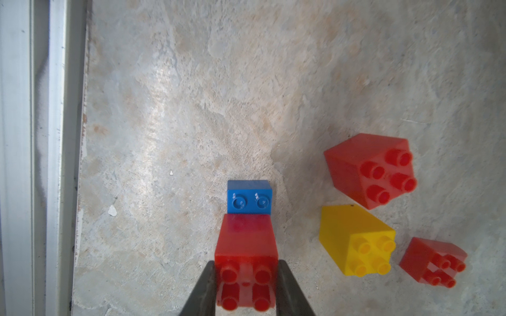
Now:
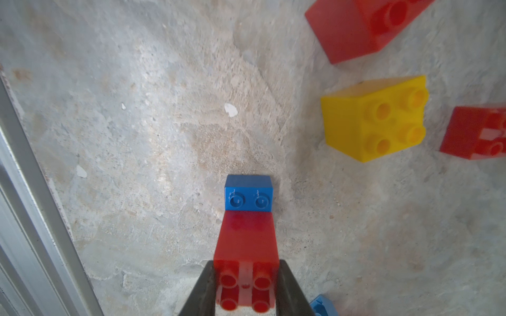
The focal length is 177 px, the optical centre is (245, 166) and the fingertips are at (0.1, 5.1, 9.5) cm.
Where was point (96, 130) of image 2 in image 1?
[141, 183]
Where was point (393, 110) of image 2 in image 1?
[373, 247]
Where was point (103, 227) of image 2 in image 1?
[109, 261]
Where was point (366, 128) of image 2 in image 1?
[352, 254]
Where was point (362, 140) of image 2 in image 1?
[348, 260]
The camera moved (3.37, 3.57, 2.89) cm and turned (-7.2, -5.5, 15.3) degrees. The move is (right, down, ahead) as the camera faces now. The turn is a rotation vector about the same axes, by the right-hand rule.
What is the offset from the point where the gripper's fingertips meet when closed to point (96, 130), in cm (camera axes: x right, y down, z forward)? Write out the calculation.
In image 1: (141, 183)
Lens distortion: small
Corrected for the turn = (141, 183) rotated by (7.2, 5.5, -15.3) degrees = (168, 184)
Disparity in x = 168 - 96 = 72 px
Pixels from centre = 168 - 245 = -77 px
Depth = (focal length × move right - pixels from centre × move ahead) / disparity = (177 × 3.37 - (-77) × 2.89) / 72 = (596.49 - (-222.53)) / 72 = 819.02 / 72 = 11.4 cm
Right of the camera = (x - centre x) × depth / focal length = (96 - 245) × 11.4 / 177 = -9.6 cm
Down from the camera = (y - centre y) × depth / focal length = (130 - 166) × 11.4 / 177 = -2.3 cm
From the fingertips = (right, down, depth) - fingertips = (-9.6, -2.3, 11.4) - (0.1, 5.1, 9.5) = (-9.7, -7.4, 1.9) cm
If I closed now, would that point be between the fingertips? no
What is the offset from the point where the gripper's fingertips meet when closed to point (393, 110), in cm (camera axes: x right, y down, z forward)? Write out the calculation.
In image 1: (373, 247)
Lens distortion: small, but non-square pixels can throw off triangulation
Depth by eye ≈ 8.6 cm
Right of the camera ≈ 7.2 cm
Down from the camera ≈ -2.5 cm
From the fingertips = (right, down, depth) - fingertips = (7.2, -2.5, 8.6) - (0.1, 5.1, 9.5) = (7.1, -7.6, -0.9) cm
If I closed now, would that point be between the fingertips? no
